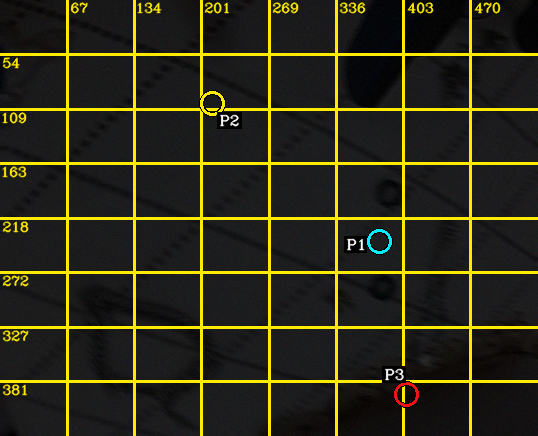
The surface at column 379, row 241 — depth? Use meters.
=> 0.216 m.
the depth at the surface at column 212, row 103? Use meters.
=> 0.176 m.
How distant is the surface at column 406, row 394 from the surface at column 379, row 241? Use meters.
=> 0.107 m.
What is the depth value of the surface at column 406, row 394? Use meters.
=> 0.253 m.
